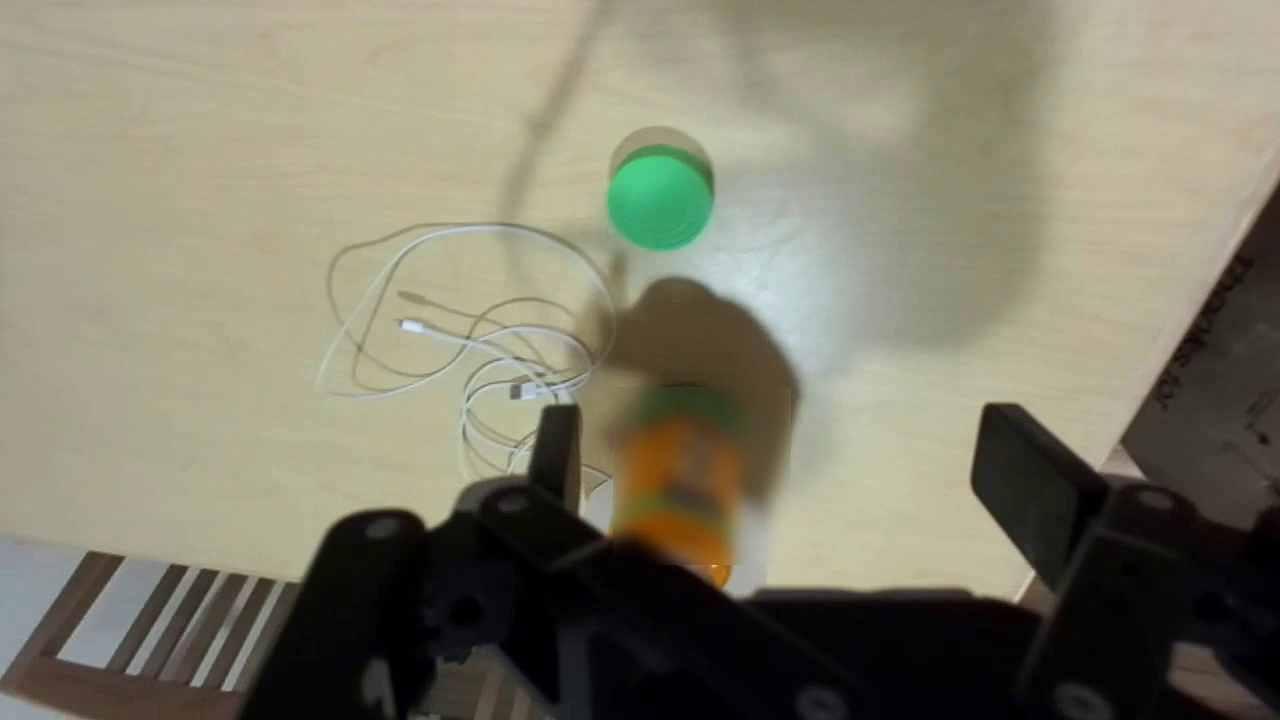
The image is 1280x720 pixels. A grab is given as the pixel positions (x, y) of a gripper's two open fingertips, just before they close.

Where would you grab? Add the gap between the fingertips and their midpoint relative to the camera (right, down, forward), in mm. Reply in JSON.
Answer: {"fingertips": [[596, 176], [725, 212]], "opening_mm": 89, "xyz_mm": [11, -110, 483]}

